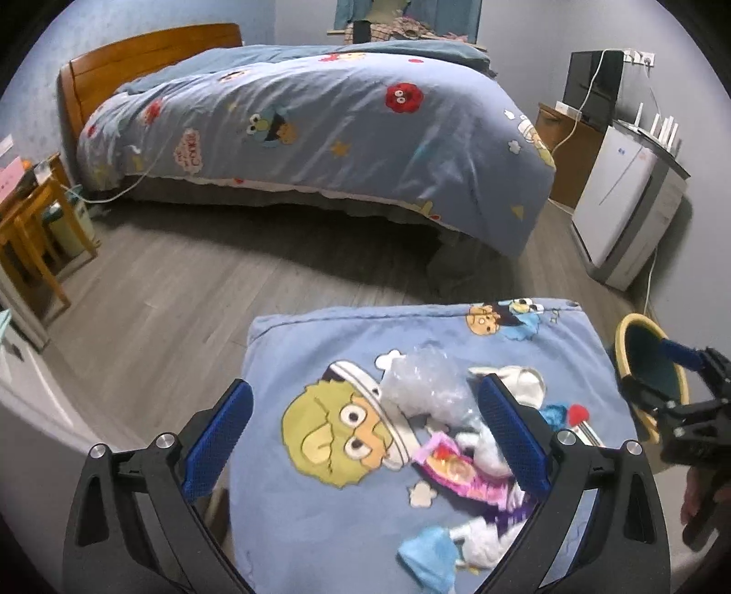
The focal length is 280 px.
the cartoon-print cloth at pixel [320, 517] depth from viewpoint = 211 millimeters
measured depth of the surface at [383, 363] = 325 millimeters
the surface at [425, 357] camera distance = 285 millimeters
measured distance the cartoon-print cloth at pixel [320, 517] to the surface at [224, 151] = 828 millimeters
